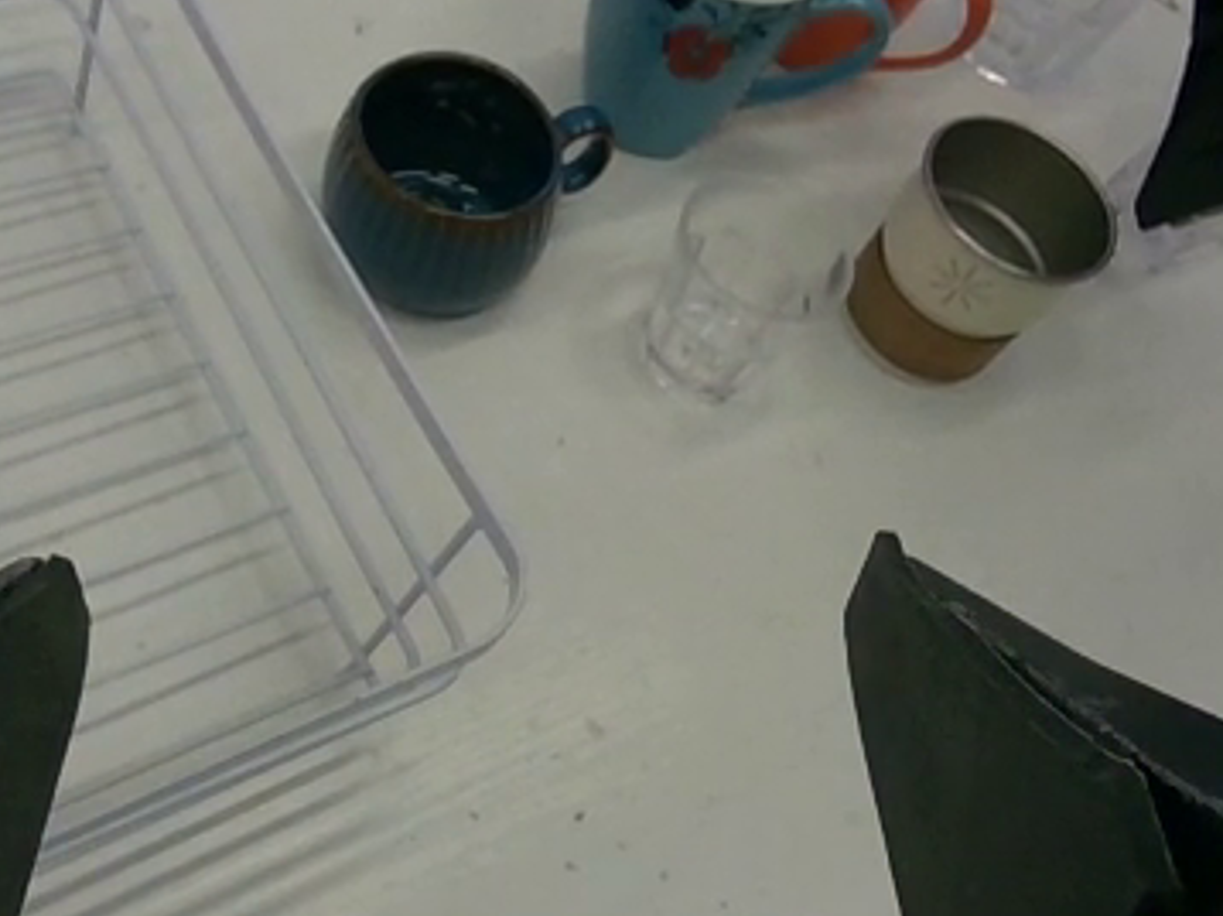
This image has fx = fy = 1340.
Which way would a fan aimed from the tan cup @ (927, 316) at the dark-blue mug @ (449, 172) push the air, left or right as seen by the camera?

left

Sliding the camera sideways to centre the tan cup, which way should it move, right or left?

right

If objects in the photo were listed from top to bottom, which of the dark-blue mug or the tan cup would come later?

the tan cup

